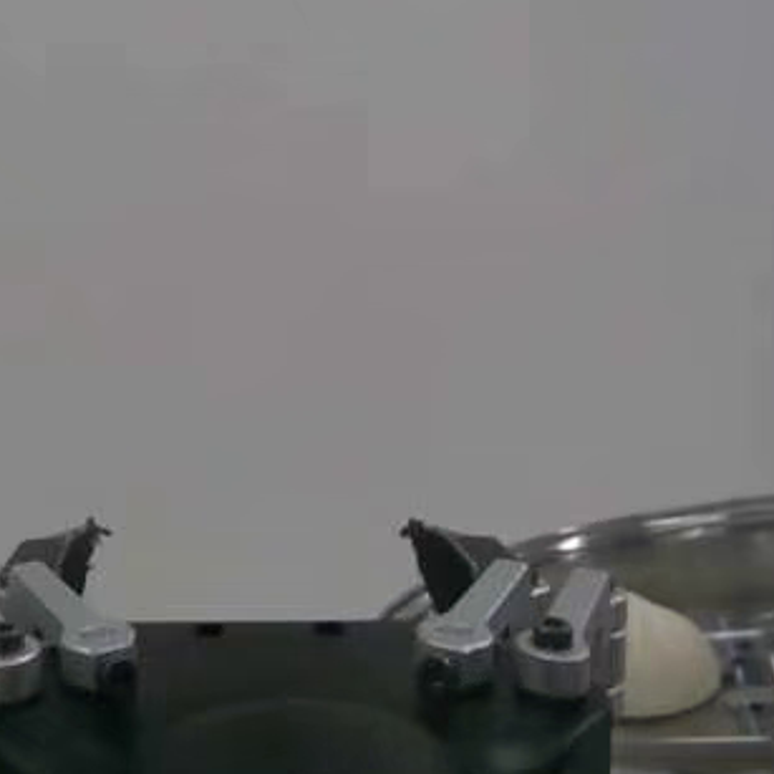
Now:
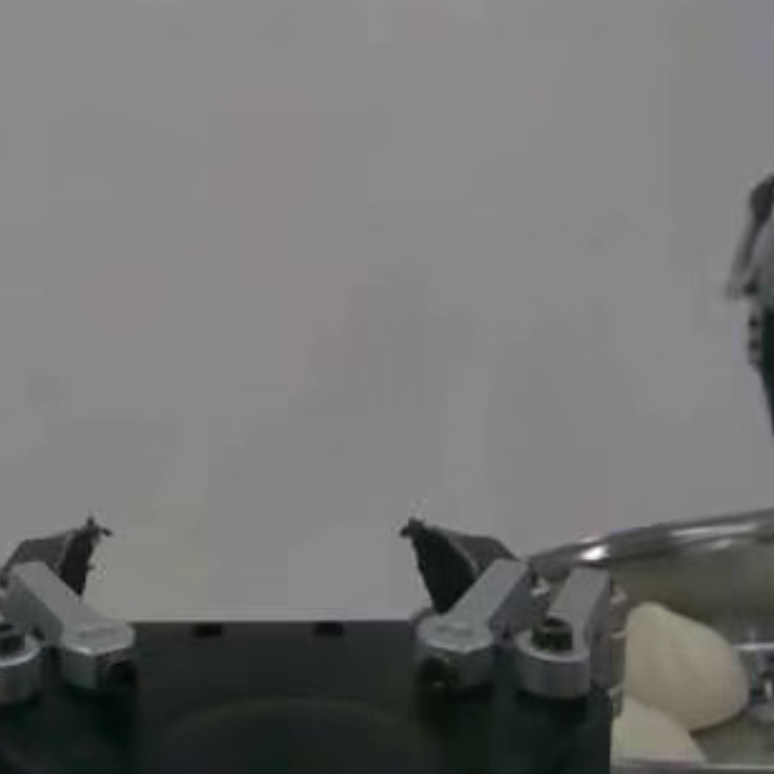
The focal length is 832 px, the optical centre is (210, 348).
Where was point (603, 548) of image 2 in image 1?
[581, 538]
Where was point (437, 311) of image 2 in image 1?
[415, 306]
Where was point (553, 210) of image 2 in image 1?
[529, 207]
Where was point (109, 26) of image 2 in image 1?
[89, 21]
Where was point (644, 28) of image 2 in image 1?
[618, 28]
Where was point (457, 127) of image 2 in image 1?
[435, 124]
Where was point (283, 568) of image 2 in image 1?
[262, 563]
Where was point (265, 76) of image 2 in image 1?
[245, 72]
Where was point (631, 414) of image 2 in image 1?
[606, 409]
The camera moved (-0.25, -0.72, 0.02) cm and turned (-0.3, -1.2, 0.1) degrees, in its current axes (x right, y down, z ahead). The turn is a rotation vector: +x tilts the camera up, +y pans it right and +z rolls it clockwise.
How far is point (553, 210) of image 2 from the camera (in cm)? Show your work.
Same point in image 1: (529, 207)
Lens distortion: small
Without the rotation = (529, 207) rotated by (0.3, 1.2, -0.1) degrees = (549, 201)
Shift in y = 201 - 210 = -9 px, too small to triangulate
Estimated depth ≈ 67.7 cm
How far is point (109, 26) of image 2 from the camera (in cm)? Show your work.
Same point in image 1: (89, 21)
Lens distortion: small
Without the rotation = (89, 21) rotated by (0.3, 1.2, -0.1) degrees = (106, 17)
Shift in y = 17 - 26 = -9 px, too small to triangulate
Estimated depth ≈ 69.1 cm
